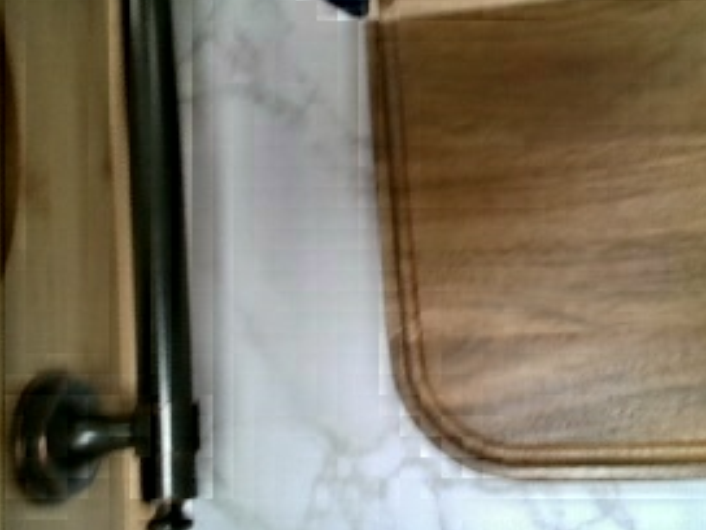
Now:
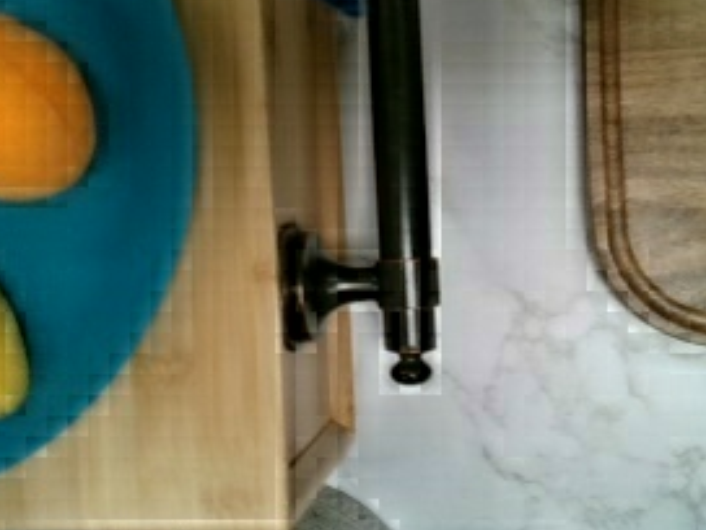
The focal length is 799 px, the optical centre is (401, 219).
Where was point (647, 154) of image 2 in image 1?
[439, 286]
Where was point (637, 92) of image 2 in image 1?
[427, 227]
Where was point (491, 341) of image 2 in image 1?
[303, 484]
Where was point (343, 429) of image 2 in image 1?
out of view
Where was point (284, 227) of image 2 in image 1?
[40, 375]
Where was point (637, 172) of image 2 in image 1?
[430, 304]
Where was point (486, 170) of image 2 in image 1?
[295, 307]
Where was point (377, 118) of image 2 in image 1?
[137, 263]
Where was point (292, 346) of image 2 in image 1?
[41, 499]
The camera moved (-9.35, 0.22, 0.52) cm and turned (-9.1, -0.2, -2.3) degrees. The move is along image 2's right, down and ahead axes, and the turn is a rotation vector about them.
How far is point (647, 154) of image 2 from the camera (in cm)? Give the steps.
In image 1: (439, 286)
Lens distortion: small
With the camera's turn undone = (439, 286) rotated by (9.1, 0.2, 2.3) degrees = (442, 160)
Shift in x = 442 − 647 = -205 px
Pixels from centre = 442 − 401 = 41 px
Depth = (focal length × move right − pixels from centre × move ahead) ÷ shift = (799 × (-9.35) − 41 × 0.52) ÷ (-205) = (-7470.65 − 21.32) ÷ (-205) = -7491.97 ÷ (-205) = 36.5 cm
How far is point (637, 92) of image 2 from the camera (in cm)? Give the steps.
In image 1: (427, 227)
Lens distortion: small
With the camera's turn undone = (427, 227) rotated by (9.1, 0.2, 2.3) degrees = (432, 100)
Shift in x = 432 − 637 = -205 px
Pixels from centre = 432 − 401 = 31 px
Depth = (focal length × move right − pixels from centre × move ahead) ÷ shift = (799 × (-9.35) − 31 × 0.52) ÷ (-205) = (-7470.65 − 16.12) ÷ (-205) = -7486.77 ÷ (-205) = 36.5 cm
